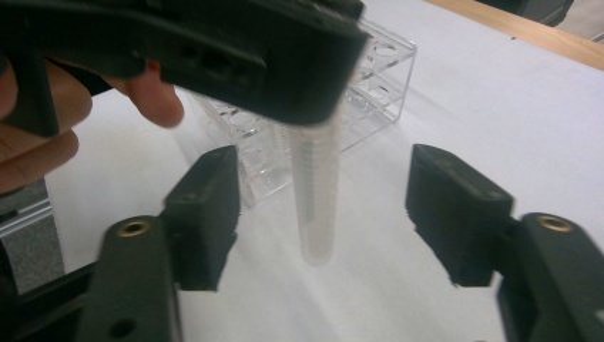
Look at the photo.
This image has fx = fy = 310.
closer one? pixel x=526, y=309 / pixel x=316, y=265

Pixel x=526, y=309

Farther one, pixel x=493, y=103 or pixel x=393, y=57?

Pixel x=493, y=103

is the camera less than 100 millimetres away from pixel x=174, y=130
Yes or no?

No

Which object has the greater depth, pixel x=410, y=207 or pixel x=281, y=148?

Pixel x=281, y=148

What is the Euclidean distance between pixel x=410, y=207 and pixel x=526, y=309 in mm?

41 millimetres

